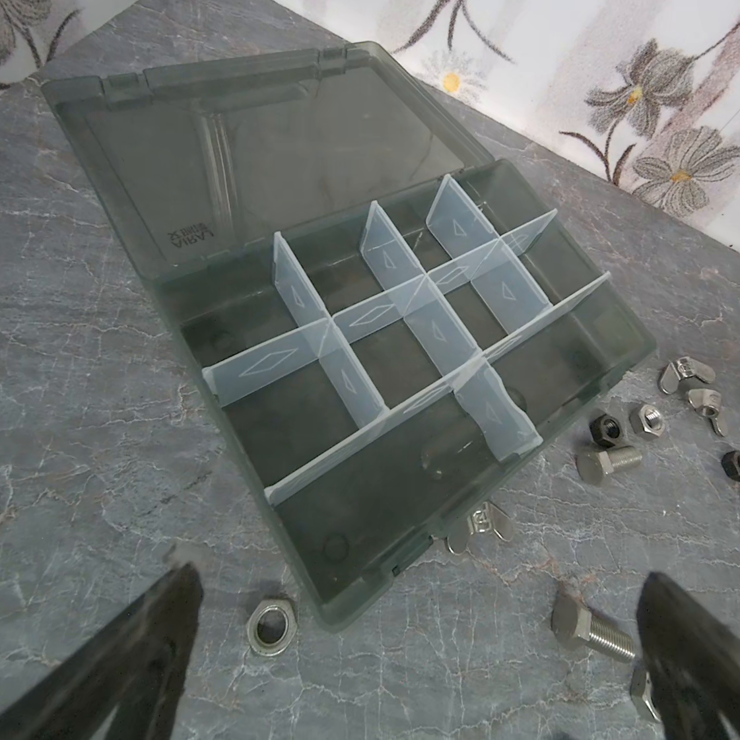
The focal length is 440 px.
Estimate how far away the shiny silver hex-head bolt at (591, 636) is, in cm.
26.4
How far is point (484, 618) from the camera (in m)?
0.266
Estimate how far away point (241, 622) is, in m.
0.230
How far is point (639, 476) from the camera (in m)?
0.345
